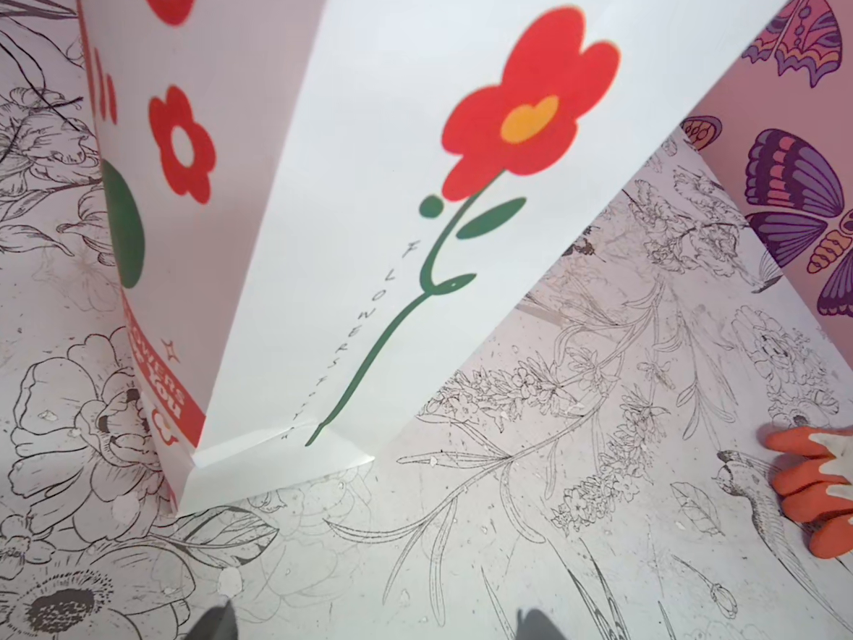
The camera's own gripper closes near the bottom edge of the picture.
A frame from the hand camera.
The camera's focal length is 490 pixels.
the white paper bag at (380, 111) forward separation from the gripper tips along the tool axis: 0.026 metres
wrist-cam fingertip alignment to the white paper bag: Right by 0.000 metres and up by 0.086 metres
